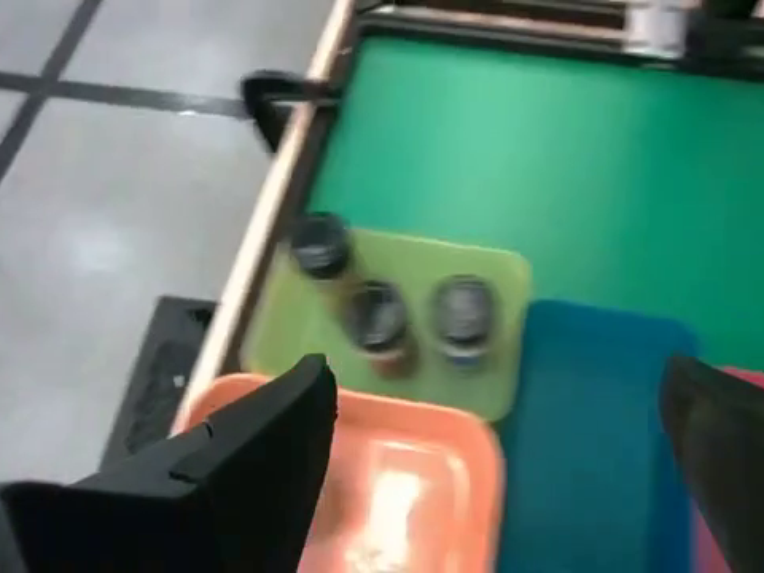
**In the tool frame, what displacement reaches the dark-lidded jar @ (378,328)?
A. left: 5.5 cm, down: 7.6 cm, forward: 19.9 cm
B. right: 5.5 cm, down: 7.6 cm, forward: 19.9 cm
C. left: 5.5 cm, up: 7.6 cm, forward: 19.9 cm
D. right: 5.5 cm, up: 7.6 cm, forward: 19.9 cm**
A

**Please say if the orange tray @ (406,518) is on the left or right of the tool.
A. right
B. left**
B

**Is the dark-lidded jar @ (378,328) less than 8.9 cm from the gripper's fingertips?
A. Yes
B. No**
B

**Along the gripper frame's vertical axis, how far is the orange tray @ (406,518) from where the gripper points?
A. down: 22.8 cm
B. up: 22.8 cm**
A

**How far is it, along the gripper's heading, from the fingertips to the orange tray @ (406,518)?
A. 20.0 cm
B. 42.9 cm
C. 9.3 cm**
A

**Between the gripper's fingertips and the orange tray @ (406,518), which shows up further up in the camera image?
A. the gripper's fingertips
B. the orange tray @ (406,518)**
A

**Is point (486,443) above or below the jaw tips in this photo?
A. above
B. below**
B

